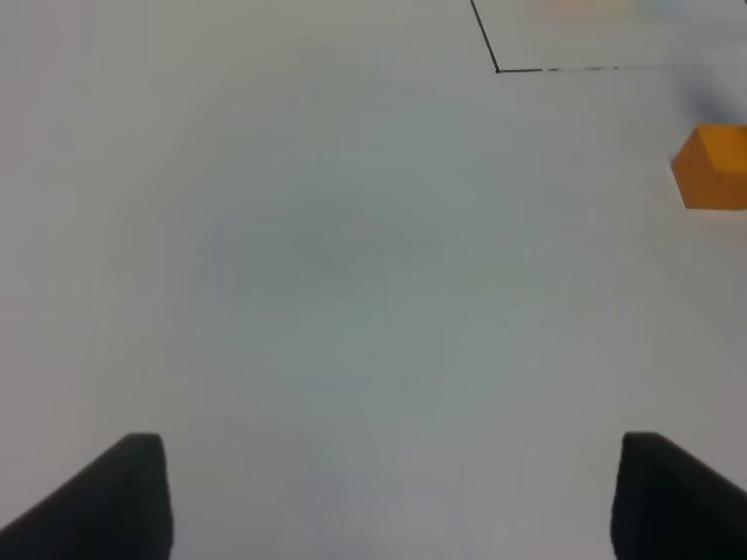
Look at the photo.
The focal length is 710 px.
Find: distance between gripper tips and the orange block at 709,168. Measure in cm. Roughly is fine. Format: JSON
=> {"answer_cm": 38}
